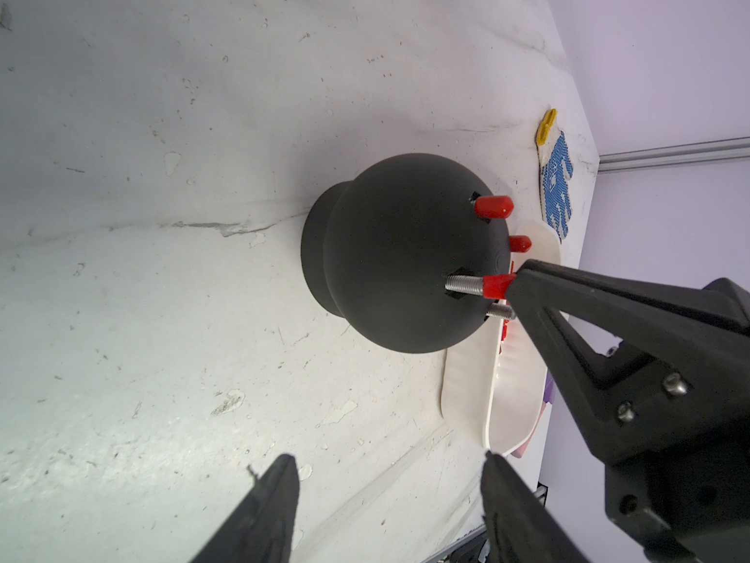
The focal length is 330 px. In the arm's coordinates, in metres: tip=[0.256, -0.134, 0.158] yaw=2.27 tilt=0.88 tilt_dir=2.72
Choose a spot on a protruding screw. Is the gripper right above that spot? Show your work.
Protruding screw: pixel (465, 282)
Spot straight below the gripper: (214, 360)
Error right in the picture ≈ 0.074 m
Error up in the picture ≈ 0.045 m
Picture right, in the arm's axes = (cos(yaw), sin(yaw)) = (cos(2.27), sin(2.27)) = (-0.644, 0.765)
Picture up, in the arm's axes = (-sin(yaw), cos(yaw)) = (-0.765, -0.644)
Move = error right × picture right + error up × picture up = 0.074 × (-0.644, 0.765) + 0.045 × (-0.765, -0.644) = (-0.082, 0.028) m
Target = tip + move = (0.256, -0.134) + (-0.082, 0.028) = (0.174, -0.106) m
Distance to move = √((-0.082)² + 0.028²) = 0.087 m
Lined up (within 0.02 m)? 0.087 ≥ 0.02, so no
